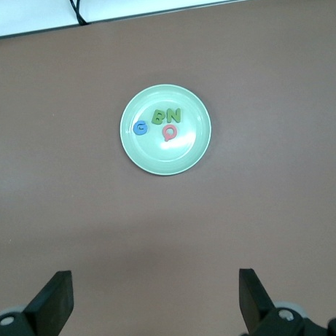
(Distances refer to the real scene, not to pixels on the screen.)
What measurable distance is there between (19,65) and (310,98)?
26.47 inches

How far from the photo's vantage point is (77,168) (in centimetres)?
64.6

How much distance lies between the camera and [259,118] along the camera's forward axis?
634mm

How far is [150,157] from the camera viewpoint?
630 millimetres

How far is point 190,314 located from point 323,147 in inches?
19.01

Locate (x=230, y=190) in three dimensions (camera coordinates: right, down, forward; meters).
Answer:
(0.139, 0.049, 0.630)

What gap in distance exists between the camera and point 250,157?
0.63 m

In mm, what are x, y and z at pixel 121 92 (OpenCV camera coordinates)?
(-106, -171, 648)

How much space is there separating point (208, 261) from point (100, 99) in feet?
1.44

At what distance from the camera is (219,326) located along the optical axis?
0.62 metres

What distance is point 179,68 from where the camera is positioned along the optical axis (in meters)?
0.65

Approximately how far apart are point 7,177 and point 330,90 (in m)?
0.77

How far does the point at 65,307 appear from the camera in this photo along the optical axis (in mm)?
139

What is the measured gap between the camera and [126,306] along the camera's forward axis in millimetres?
629

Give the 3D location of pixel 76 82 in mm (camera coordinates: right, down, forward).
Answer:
(-211, -196, 653)

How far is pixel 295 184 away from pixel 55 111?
1.874ft

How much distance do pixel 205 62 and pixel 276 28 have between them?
18.2 cm

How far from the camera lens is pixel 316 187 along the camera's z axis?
0.62m
